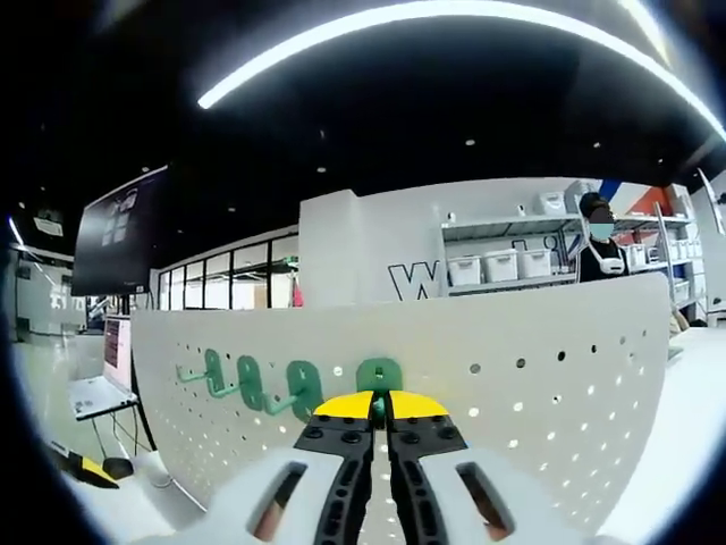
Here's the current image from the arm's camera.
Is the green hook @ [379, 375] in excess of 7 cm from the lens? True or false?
True.
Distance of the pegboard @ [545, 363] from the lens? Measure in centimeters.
10 cm, roughly.
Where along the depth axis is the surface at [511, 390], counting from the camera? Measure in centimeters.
Its depth is about 10 cm.
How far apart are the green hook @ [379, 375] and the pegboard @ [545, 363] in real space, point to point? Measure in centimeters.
About 9 cm.
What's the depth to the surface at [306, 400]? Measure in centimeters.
14 cm from the camera.
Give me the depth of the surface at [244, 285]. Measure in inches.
Somewhere near 152 in.
